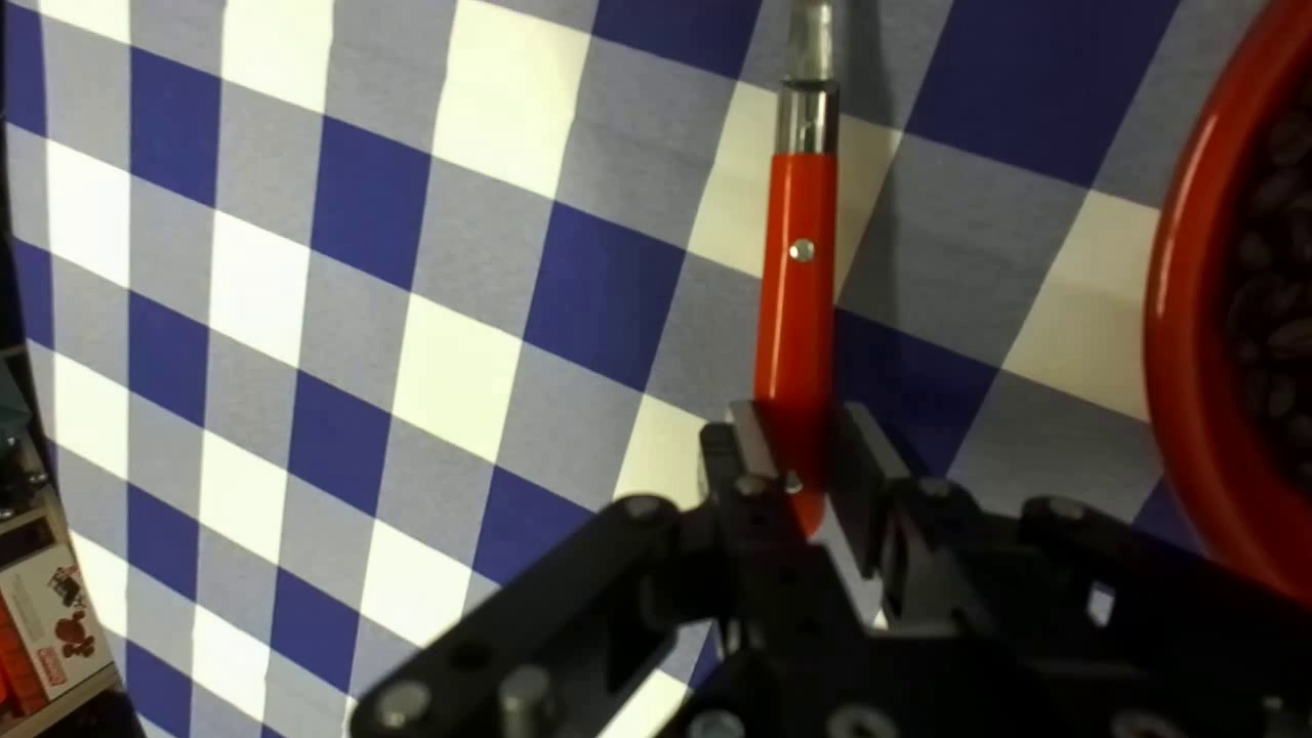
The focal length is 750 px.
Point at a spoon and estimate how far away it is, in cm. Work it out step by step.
Position in the image: (796, 296)
Edge pixels: (763, 265), (834, 267)
Span in pixels = √((834 − 763)² + (267 − 265)²) = 71 px
Physical span ≈ 1.5 cm
Distance = focal length × physical span ÷ span in pixels = 750 × 1.5 ÷ 71 = 15.8 cm
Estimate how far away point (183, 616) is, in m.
0.338
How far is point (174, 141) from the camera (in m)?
0.259
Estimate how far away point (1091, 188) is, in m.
0.163
